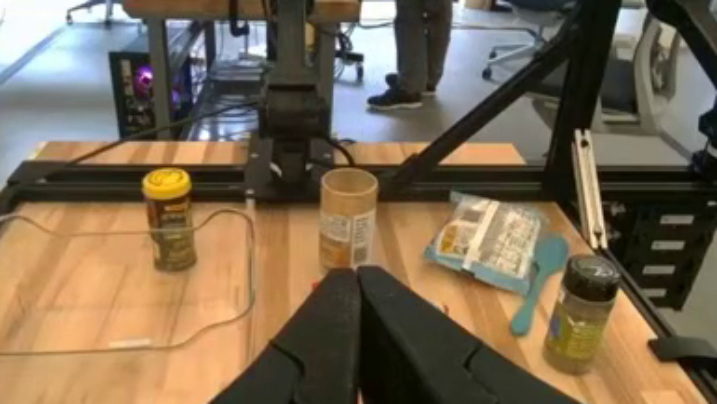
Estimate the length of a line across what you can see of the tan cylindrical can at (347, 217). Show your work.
Actual size ~ 5.4 cm
Edges: (321, 216), (373, 219)
Size in the image = sqrt((373 - 321)**2 + (219 - 216)**2) = 52 px
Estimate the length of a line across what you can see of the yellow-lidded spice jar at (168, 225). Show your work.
Actual size ~ 11.5 cm
Edges: (165, 168), (171, 270)
Size in the image = sqrt((171 - 165)**2 + (270 - 168)**2) = 102 px
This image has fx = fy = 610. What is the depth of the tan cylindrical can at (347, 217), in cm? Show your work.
Distance from the camera = focal length * actual size / size in the image = 610 * 5.4 / 52 = 63.3 cm
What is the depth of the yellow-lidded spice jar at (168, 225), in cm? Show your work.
Distance from the camera = focal length * actual size / size in the image = 610 * 11.5 / 102 = 68.8 cm
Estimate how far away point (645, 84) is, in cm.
188.2
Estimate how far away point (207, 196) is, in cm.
81.0
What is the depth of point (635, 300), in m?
0.64
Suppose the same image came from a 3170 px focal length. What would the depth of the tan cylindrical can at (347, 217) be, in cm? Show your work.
Distance from the camera = focal length * actual size / size in the image = 3170 * 5.4 / 52 = 329.2 cm
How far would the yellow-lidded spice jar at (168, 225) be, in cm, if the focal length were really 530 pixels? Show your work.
Distance from the camera = focal length * actual size / size in the image = 530 * 11.5 / 102 = 59.8 cm
